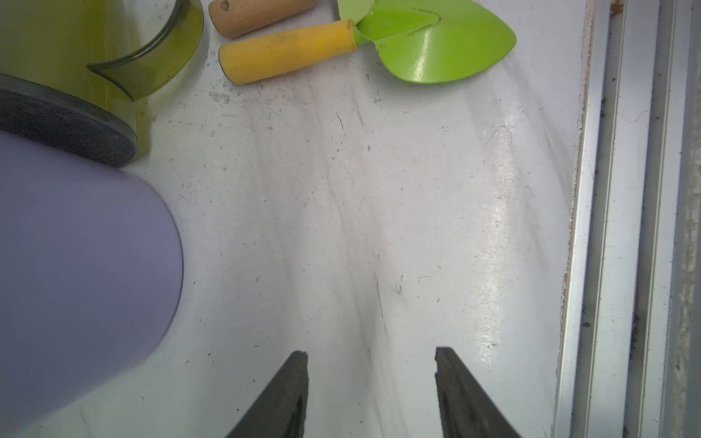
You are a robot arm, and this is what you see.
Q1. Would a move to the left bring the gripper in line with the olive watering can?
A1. yes

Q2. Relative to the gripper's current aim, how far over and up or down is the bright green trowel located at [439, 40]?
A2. 4.9 centimeters to the right and 11.3 centimeters up

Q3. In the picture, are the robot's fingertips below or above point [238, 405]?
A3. above

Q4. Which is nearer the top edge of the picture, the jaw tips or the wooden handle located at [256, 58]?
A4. the wooden handle located at [256, 58]

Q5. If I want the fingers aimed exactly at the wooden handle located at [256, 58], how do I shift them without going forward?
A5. 7.0 centimeters to the left and 10.5 centimeters up

